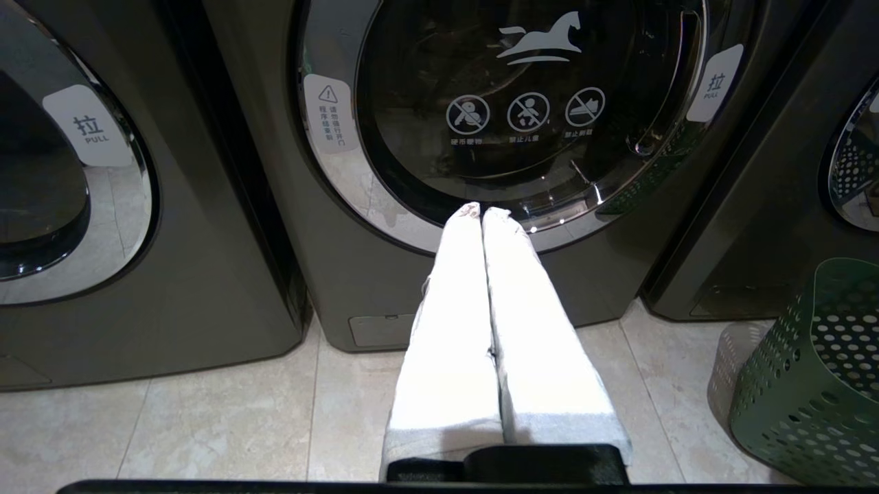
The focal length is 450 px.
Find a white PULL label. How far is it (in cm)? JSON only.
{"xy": [722, 66], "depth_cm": 54.0}
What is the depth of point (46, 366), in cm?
82.0
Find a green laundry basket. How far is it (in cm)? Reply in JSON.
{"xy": [804, 414], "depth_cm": 66.4}
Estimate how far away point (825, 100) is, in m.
0.59
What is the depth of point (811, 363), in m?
0.64
